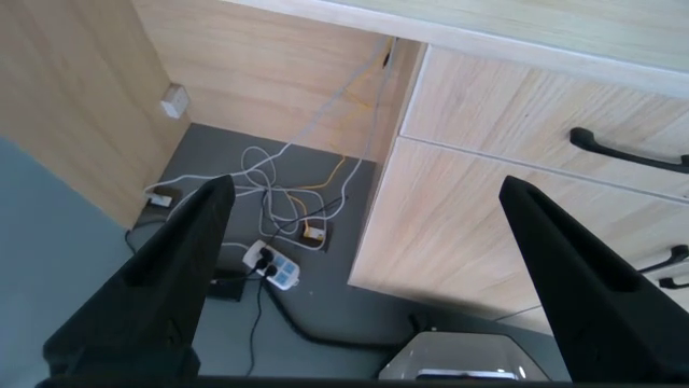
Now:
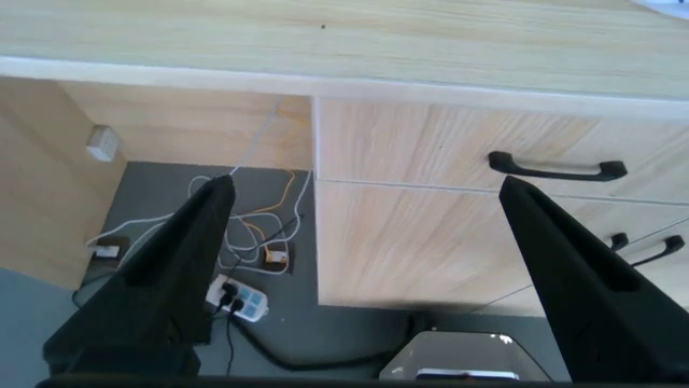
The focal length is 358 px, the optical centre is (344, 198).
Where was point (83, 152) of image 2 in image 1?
[157, 105]
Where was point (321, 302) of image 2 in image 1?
[351, 282]
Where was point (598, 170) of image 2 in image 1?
[678, 162]
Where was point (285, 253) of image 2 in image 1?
[323, 232]
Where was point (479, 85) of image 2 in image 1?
[584, 52]
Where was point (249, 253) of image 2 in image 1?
[288, 225]
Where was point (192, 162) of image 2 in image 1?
[249, 131]
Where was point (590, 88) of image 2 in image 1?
out of view
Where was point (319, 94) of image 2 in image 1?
[432, 42]
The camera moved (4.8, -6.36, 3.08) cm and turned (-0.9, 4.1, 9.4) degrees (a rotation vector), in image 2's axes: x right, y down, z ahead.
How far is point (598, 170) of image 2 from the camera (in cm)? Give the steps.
Same point in image 1: (678, 162)
Lens distortion: small
Corrected for the turn = (678, 162) rotated by (0.9, -4.1, -9.4) degrees = (624, 110)
Shift in y = 110 - 170 = -60 px
Pixels from centre = 110 - 198 = -88 px
Depth = (focal length × move down - pixels from centre × move ahead) / shift = (358 × (-6.36) - (-88) × 3.08) / (-60) = (-2276.88 - (-271.04)) / (-60) = -2005.84 / (-60) = 33.4 cm
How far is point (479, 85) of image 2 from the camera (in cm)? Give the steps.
Same point in image 1: (584, 52)
Lens distortion: small
Corrected for the turn = (584, 52) rotated by (0.9, -4.1, -9.4) degrees = (524, 18)
Shift in y = 18 - 85 = -67 px
Pixels from centre = 18 - 198 = -180 px
Depth = (focal length × move down - pixels from centre × move ahead) / shift = (358 × (-6.36) - (-180) × 3.08) / (-67) = (-2276.88 - (-554.4)) / (-67) = -1722.48 / (-67) = 25.7 cm
